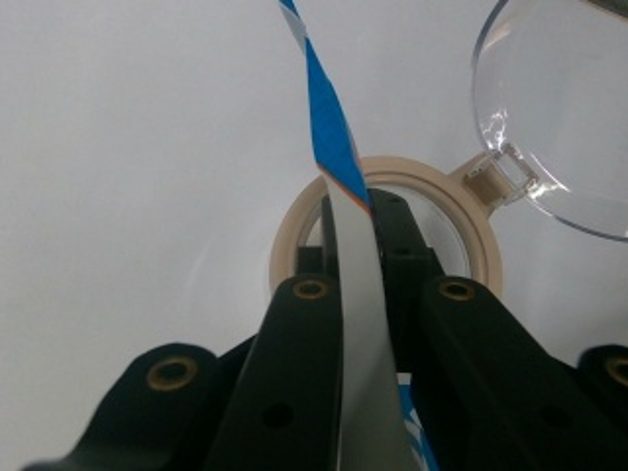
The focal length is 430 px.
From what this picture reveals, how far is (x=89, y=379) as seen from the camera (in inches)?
8.21

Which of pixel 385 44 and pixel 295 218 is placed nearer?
pixel 295 218

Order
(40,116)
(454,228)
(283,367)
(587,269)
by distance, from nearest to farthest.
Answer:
(283,367), (454,228), (40,116), (587,269)

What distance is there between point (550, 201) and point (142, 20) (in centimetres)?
23.2

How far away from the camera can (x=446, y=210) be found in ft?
0.49

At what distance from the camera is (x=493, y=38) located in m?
0.11

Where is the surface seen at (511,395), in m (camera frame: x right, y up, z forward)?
(0.025, -0.020, 0.053)

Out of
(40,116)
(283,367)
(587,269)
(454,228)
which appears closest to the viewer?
(283,367)

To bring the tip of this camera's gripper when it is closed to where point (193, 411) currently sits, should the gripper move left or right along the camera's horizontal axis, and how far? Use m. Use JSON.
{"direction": "left", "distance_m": 0.025}

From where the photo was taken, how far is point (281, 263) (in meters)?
0.13

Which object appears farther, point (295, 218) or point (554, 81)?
point (554, 81)

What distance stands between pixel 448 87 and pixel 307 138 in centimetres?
9.7

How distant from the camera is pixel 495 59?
0.373ft

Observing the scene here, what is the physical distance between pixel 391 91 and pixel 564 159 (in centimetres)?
12.0

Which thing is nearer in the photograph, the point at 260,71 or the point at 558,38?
the point at 260,71

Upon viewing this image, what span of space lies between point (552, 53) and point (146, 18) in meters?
0.26

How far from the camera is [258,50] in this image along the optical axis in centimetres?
24.9

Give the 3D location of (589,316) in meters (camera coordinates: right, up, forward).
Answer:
(0.167, -0.049, 0.249)

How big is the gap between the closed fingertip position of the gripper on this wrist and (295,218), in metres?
0.03

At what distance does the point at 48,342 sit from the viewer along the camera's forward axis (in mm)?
209

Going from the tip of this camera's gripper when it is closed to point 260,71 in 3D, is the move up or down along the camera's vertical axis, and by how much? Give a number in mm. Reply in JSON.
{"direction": "up", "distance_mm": 90}

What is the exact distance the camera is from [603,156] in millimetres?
269

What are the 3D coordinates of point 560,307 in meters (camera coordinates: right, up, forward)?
(0.148, -0.043, 0.248)

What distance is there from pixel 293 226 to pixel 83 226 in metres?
0.14

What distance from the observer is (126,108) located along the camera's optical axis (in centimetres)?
23.3

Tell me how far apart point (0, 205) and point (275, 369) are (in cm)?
21.9

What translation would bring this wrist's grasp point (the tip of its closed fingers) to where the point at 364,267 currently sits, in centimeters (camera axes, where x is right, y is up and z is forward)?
(0.1, -1.1, -1.9)
